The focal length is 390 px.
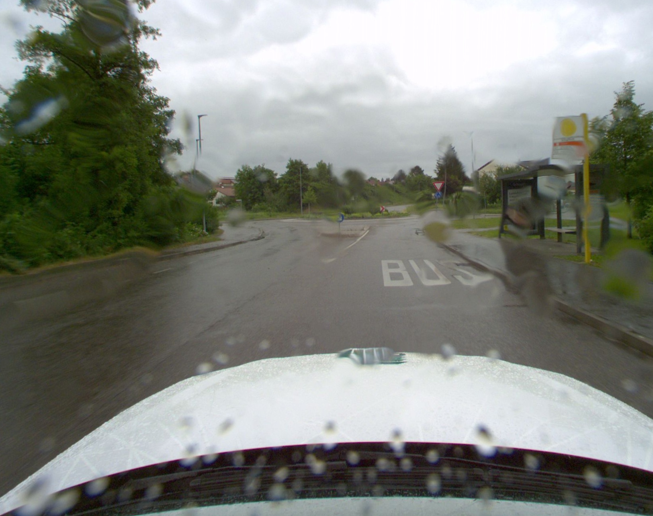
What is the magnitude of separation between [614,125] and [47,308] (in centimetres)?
2172

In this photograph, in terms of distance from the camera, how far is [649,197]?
1538cm

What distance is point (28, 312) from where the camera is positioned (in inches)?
284

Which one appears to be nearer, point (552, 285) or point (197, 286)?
point (552, 285)

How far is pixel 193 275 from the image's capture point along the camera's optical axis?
1032cm

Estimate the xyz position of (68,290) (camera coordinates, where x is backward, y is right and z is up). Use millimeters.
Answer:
(-9171, -5443, -608)

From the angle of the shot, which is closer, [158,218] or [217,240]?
[158,218]

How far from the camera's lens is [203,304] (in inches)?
281

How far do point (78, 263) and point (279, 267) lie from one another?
20.5 feet

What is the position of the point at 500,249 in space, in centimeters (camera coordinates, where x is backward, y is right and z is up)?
(-1190, 556, 26)

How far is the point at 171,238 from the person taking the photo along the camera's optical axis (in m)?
19.1

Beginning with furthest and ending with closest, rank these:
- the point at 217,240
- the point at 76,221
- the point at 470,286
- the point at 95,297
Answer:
1. the point at 217,240
2. the point at 76,221
3. the point at 95,297
4. the point at 470,286

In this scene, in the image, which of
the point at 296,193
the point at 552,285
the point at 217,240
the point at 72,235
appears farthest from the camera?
the point at 296,193

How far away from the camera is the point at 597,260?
864cm

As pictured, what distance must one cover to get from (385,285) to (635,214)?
14847 millimetres

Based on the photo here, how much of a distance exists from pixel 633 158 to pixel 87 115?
79.1 feet

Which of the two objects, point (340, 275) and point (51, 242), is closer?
point (340, 275)

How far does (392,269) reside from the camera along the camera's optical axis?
9.88 m

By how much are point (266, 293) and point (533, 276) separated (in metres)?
5.29

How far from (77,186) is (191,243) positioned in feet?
19.3

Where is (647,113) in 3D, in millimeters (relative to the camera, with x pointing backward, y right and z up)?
(-15038, 14131, 6188)

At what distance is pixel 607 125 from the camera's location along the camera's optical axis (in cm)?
1667

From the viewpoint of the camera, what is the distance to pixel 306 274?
9.62 metres
